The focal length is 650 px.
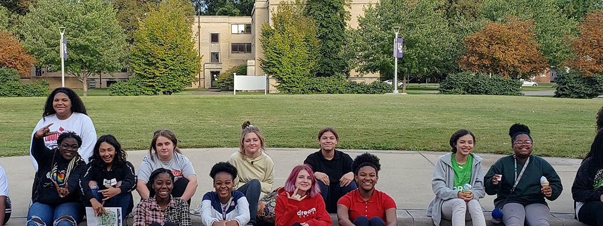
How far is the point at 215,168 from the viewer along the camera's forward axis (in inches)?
220

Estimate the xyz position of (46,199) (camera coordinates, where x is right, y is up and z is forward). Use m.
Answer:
(-2.33, -0.79, 5.76)

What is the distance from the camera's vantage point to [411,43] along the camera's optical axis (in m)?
46.3

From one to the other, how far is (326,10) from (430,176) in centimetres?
4245

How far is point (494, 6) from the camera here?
49.6 m

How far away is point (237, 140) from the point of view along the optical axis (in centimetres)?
1369

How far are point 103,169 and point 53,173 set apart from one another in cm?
46

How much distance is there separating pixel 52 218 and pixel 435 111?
63.4 ft

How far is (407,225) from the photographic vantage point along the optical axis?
6334mm

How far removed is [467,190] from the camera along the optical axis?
6089 mm

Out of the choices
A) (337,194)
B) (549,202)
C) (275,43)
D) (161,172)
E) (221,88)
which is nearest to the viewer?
(161,172)

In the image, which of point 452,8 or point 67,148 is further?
point 452,8

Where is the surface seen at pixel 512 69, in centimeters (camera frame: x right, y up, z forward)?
(1407, 291, 4491)

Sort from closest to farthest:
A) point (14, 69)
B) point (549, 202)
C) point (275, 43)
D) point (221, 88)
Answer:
point (549, 202) < point (14, 69) < point (275, 43) < point (221, 88)

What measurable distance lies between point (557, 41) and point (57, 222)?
47.2 meters

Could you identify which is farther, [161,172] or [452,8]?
[452,8]

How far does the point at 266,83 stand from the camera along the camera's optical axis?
4954 centimetres

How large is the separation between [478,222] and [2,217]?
421cm

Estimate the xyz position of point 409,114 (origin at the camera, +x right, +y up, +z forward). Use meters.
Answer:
(3.58, -0.06, 21.99)

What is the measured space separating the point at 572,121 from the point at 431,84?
173 ft

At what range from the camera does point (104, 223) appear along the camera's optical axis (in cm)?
571

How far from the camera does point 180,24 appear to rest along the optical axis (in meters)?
46.8
